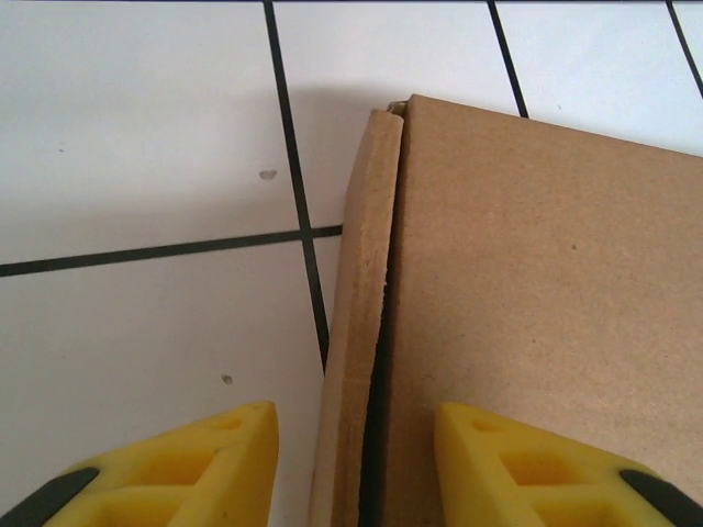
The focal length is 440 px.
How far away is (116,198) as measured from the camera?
143mm

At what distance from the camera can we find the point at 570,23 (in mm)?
200

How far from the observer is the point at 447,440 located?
0.083 m

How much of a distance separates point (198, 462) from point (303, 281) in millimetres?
82

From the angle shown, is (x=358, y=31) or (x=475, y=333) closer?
(x=475, y=333)

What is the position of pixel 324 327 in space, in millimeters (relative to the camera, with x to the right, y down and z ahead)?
(-8, 21, 147)

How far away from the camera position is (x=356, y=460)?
0.092 metres

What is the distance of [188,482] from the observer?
74 mm

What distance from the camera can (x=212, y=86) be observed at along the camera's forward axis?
159mm

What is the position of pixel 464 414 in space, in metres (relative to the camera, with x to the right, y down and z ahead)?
(0.022, 0.029, 0.084)

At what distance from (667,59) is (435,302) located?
0.199 meters

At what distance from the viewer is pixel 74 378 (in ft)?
0.423

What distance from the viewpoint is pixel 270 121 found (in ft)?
0.526

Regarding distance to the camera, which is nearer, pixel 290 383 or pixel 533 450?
pixel 533 450

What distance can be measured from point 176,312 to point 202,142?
0.061 meters

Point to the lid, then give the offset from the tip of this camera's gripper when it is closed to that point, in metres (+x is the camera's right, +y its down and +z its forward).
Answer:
[527, 253], offset (0.046, -0.038, 0.020)

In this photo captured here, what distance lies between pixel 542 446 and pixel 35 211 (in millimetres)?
156

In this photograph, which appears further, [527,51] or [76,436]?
[527,51]
